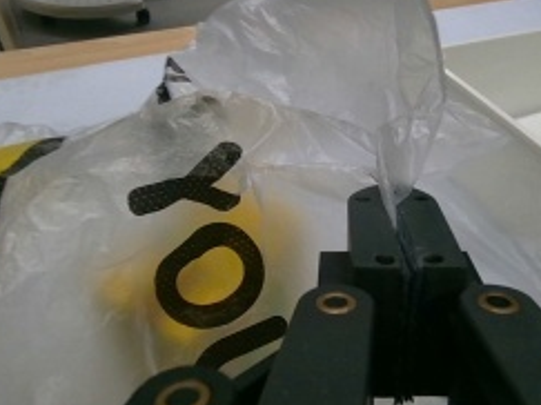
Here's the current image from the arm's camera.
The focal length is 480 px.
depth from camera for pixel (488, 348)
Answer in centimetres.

The depth is 6.0 cm.

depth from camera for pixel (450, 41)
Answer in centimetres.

The depth is 53.3 cm.

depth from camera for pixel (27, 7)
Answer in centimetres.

The depth is 181.4 cm.

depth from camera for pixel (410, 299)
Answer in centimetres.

The depth is 7.9 cm.

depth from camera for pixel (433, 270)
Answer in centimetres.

The depth is 7.7 cm.

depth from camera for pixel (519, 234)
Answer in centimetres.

The depth is 29.8 cm.

